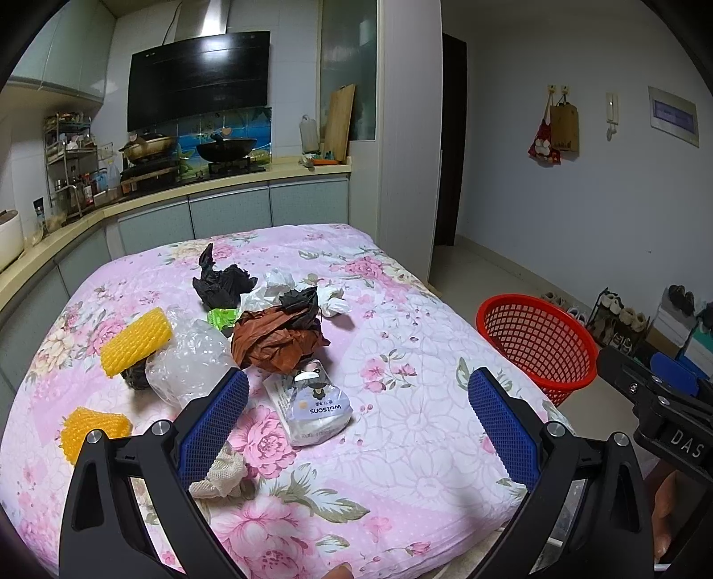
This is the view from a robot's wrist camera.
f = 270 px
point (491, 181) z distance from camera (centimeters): 195
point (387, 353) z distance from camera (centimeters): 26
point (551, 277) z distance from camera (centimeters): 168
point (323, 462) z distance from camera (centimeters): 17
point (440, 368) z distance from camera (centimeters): 24
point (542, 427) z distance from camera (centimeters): 6
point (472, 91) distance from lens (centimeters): 172
